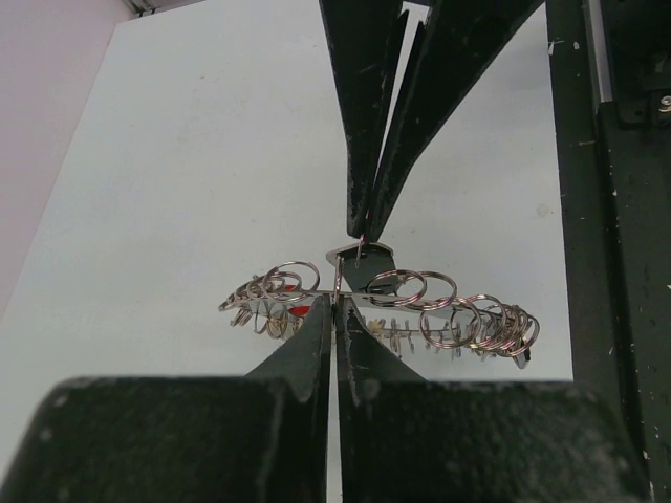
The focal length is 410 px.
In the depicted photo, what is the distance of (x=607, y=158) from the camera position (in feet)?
1.234

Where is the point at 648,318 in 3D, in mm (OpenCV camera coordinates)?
(245, 50, 322)

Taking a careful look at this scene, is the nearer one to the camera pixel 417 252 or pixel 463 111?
pixel 417 252

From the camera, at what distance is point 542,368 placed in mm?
335

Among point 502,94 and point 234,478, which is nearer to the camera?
point 234,478

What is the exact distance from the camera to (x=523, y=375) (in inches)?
13.33

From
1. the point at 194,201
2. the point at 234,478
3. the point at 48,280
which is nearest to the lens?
the point at 234,478

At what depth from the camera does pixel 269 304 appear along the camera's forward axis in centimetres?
17.8

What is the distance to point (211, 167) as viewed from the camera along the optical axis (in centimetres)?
54.2

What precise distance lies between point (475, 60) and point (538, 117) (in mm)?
376

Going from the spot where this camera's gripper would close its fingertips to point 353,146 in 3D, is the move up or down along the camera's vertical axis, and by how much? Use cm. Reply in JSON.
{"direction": "up", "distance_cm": 4.9}

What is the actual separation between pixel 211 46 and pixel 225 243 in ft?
1.144

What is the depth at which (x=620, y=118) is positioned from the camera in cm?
37.7

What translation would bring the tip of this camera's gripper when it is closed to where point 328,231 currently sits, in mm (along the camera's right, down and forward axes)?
(-10, -44, 299)

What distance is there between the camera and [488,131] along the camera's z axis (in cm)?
42.7

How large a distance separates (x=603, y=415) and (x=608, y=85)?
18.70 inches

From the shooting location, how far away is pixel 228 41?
62.4 cm

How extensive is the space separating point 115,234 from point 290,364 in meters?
0.561

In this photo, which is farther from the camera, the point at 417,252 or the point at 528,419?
the point at 417,252

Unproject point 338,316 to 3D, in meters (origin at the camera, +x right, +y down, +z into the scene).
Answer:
(0.000, 0.018, 0.121)

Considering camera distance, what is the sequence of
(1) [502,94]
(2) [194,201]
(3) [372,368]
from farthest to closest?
(2) [194,201] → (1) [502,94] → (3) [372,368]

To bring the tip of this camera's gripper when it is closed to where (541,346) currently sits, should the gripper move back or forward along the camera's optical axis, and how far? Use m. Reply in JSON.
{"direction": "forward", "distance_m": 0.192}

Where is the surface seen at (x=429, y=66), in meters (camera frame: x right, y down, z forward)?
(0.021, -0.044, 0.095)

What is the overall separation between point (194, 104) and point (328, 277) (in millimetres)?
360

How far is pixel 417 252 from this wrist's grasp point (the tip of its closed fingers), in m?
0.269

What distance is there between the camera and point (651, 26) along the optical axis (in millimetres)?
376

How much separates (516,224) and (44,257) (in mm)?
629
